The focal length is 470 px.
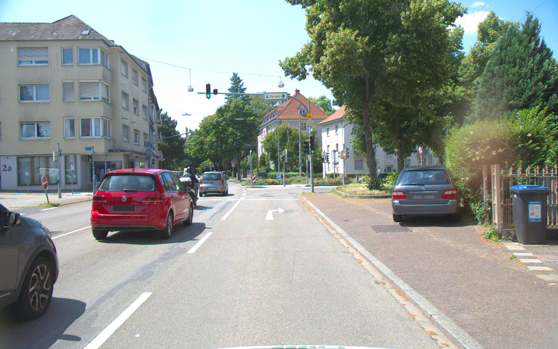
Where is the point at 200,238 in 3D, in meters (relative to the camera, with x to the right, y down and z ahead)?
(-1.97, 1.51, 11.12)

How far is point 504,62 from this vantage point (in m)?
16.0

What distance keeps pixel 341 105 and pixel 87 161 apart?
25.3 meters

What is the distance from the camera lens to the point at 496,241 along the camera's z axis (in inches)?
369

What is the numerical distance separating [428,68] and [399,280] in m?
16.4

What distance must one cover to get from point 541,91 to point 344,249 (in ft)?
31.2

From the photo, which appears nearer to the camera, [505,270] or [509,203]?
[505,270]

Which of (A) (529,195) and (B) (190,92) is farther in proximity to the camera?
(B) (190,92)

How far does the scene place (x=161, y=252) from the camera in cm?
919

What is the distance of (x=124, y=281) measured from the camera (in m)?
6.76

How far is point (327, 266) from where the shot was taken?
7.79m

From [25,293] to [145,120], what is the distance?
50010 mm

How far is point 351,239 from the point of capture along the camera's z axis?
10.6 metres

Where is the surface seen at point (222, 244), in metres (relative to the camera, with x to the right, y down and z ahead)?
(-1.32, 1.50, 10.14)

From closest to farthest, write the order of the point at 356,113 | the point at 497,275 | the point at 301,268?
1. the point at 497,275
2. the point at 301,268
3. the point at 356,113

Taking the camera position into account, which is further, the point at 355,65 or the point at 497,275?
the point at 355,65

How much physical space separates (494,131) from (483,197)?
1634 mm

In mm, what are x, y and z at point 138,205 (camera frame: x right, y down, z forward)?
(-3186, 704, 10296)

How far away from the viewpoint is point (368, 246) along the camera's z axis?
9.43 meters

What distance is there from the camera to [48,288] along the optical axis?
17.2 ft

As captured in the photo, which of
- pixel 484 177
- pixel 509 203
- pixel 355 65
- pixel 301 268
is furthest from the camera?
pixel 355 65

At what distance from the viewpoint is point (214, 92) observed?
94.3ft

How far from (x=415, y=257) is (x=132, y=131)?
42.8m
